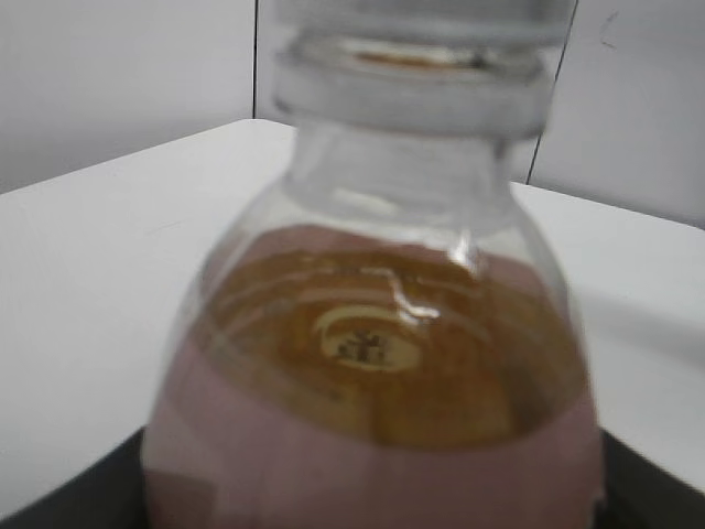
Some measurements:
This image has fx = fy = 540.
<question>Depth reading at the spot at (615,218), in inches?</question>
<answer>22.1</answer>
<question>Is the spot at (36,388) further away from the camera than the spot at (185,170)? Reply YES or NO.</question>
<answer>NO</answer>
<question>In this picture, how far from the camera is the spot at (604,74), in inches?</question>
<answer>22.5</answer>
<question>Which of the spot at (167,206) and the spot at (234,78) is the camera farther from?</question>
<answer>spot at (234,78)</answer>
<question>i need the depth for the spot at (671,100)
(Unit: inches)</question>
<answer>21.7</answer>
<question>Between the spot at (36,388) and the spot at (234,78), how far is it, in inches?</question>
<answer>21.1</answer>
